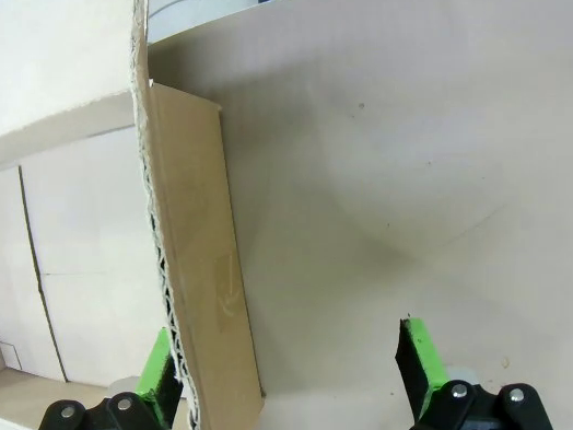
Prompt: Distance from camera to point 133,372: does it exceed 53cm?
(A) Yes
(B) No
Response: B

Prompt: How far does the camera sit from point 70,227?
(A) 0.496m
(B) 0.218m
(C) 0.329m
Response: C

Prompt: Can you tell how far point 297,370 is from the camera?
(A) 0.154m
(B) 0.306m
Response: B

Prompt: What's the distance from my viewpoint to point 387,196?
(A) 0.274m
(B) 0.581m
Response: A

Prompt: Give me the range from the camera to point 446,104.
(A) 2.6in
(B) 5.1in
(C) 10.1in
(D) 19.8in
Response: C

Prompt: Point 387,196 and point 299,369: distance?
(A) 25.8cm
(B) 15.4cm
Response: B

